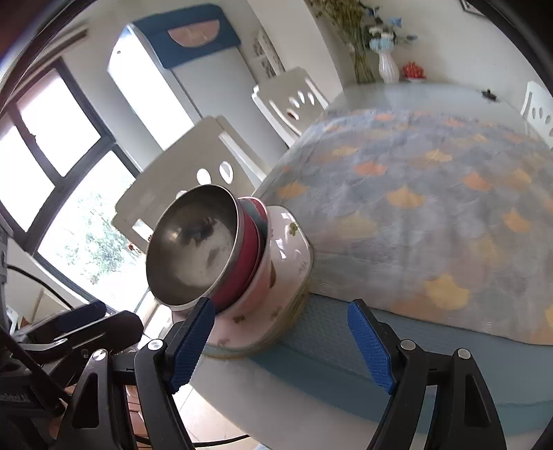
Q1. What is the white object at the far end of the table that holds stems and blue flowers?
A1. A vase

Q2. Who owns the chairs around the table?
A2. The photo cannot show that.

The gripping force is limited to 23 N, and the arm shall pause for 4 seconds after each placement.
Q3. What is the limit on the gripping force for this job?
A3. 23 N

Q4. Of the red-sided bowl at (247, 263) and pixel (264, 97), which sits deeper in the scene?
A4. pixel (264, 97)

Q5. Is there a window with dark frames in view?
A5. Yes, there is.

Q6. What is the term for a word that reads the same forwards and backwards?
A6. A palindrome

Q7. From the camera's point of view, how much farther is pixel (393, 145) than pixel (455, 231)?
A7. ~14.3 cm

